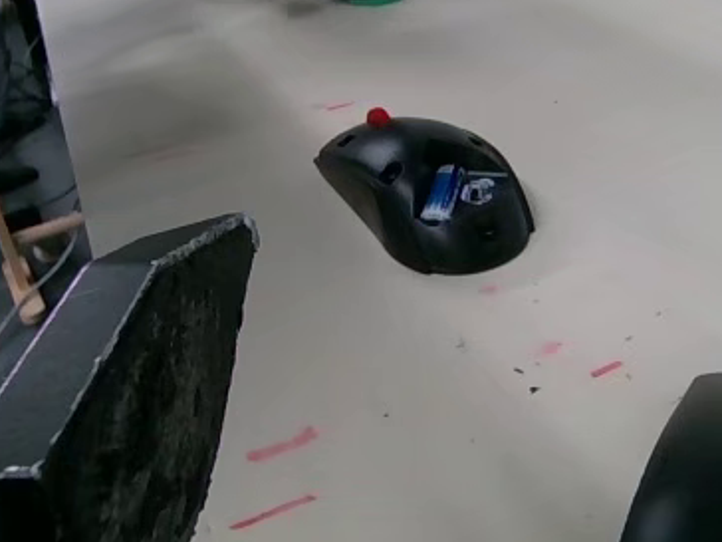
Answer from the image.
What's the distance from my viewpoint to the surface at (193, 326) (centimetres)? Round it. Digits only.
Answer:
8
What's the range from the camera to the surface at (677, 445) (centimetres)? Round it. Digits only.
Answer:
19
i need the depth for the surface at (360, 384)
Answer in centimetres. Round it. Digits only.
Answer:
25
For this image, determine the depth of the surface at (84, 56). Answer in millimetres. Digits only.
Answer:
493
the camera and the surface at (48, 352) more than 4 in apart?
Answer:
nope
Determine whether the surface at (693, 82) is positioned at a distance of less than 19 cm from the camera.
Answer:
nope
